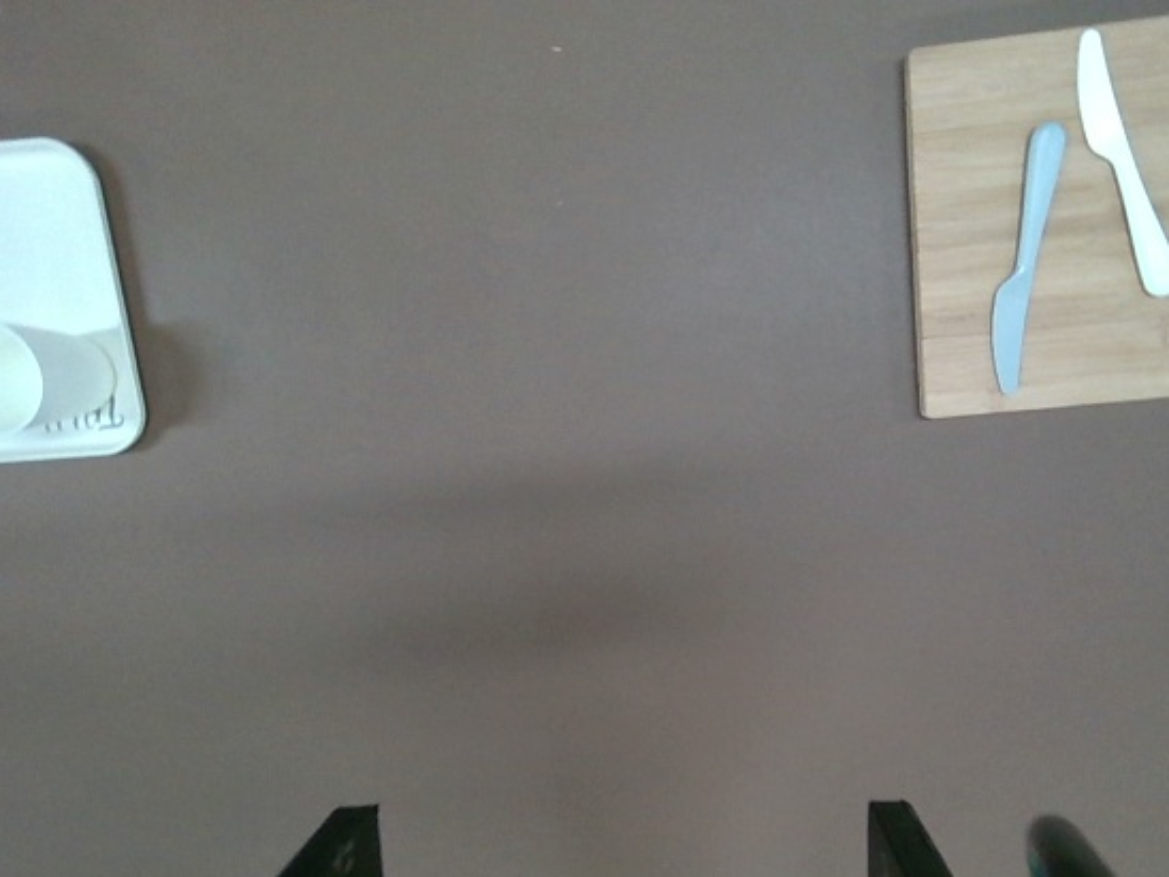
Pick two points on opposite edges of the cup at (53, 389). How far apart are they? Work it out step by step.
Actual size ≈ 6.2 cm
Endpoints: (53, 331), (53, 421)
Size in the image = 421 − 331 = 90 px
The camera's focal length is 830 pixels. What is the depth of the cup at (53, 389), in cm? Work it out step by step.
Distance from the camera = focal length × actual size ÷ size in the image = 830 × 6.2 ÷ 90 = 57.2 cm
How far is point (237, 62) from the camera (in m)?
0.56
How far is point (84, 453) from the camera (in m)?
0.61
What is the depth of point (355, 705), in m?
0.65
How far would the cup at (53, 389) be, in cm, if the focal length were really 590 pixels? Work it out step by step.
Distance from the camera = focal length × actual size ÷ size in the image = 590 × 6.2 ÷ 90 = 40.6 cm
